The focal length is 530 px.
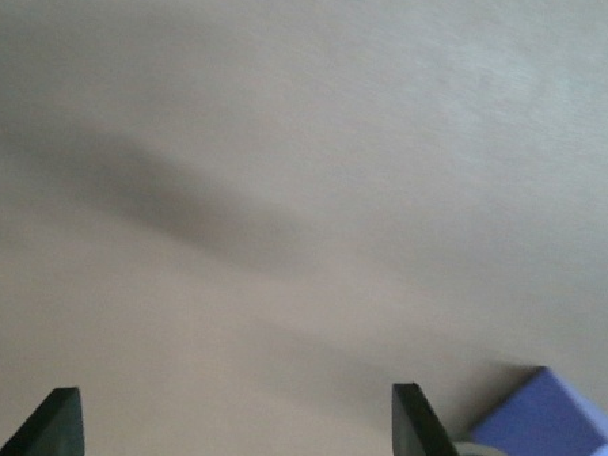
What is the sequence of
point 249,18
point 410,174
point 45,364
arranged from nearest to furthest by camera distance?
point 249,18 → point 410,174 → point 45,364

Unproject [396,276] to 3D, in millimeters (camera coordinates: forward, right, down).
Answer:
(279, 48, 25)

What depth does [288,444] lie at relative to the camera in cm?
31.1

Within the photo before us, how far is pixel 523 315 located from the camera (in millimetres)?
291

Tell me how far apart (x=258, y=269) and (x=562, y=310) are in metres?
0.164

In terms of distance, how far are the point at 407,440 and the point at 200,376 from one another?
181 mm

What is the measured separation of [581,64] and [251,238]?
0.177m

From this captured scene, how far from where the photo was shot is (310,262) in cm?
27.4

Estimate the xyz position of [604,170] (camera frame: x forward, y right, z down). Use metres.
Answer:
(0.265, 0.148, -0.029)

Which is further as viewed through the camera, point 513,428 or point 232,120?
point 513,428

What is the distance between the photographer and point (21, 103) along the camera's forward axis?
23.8 cm

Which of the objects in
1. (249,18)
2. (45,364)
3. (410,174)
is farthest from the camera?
(45,364)

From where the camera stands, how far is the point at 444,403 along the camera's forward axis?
0.307 metres

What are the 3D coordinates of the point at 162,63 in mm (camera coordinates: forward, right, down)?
(236, -66, -76)

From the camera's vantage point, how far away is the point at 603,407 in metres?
0.314

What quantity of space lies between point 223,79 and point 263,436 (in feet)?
0.664

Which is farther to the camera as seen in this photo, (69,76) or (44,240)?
(44,240)

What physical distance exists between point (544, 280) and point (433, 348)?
68mm

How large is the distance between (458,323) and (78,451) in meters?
0.205

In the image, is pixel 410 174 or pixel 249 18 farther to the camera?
pixel 410 174

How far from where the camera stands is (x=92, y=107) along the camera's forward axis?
241 mm

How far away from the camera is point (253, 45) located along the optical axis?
236mm

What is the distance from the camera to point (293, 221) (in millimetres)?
266
